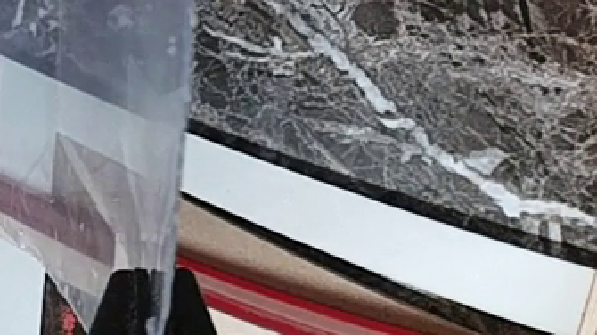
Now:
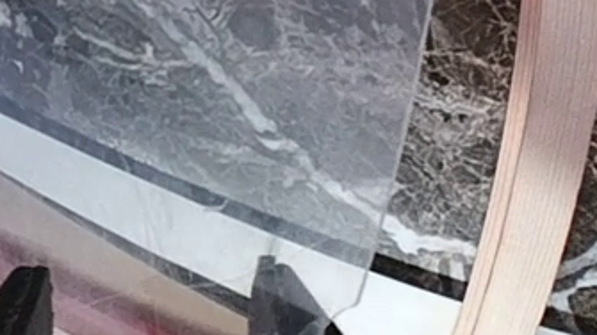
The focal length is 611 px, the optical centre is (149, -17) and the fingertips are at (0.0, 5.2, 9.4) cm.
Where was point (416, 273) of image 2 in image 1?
[518, 235]
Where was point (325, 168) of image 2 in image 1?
[439, 142]
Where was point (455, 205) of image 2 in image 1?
[553, 170]
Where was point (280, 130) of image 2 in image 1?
[399, 110]
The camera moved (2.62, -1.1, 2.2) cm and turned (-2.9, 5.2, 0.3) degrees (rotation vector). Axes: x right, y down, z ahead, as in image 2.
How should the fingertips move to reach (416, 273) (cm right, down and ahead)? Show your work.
Same point in image 1: (518, 235)
Lens distortion: too large to triangulate
Depth by eye ≈ 14.6 cm
Right of the camera ≈ 7.4 cm
Down from the camera ≈ 8.1 cm
Offset = (right, down, depth) − fingertips = (7.4, 8.1, 14.6) − (0.0, 5.2, 9.4) = (7.4, 2.9, 5.2) cm
Between the fingers? no
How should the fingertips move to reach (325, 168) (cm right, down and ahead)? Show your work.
Same point in image 1: (439, 142)
Lens distortion: too large to triangulate
Depth by eye ≈ 16.2 cm
Right of the camera ≈ 5.0 cm
Down from the camera ≈ 5.2 cm
Offset = (right, down, depth) − fingertips = (5.0, 5.2, 16.2) − (0.0, 5.2, 9.4) = (5.0, 0.0, 6.8) cm
Between the fingers? no
